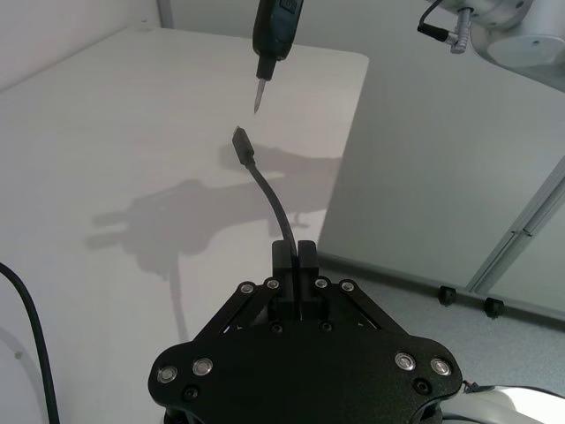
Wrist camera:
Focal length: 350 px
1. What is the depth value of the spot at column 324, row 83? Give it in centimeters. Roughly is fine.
Estimated at 62 centimeters.
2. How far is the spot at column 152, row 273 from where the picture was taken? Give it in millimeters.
It's 285 millimeters away.
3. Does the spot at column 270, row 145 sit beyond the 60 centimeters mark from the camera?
no
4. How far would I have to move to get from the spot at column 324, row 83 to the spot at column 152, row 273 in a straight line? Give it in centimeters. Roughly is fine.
It comes to 47 centimeters.
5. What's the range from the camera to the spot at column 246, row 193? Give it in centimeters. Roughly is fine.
Maybe 37 centimeters.
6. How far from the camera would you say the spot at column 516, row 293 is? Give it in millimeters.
Somewhere near 951 millimeters.
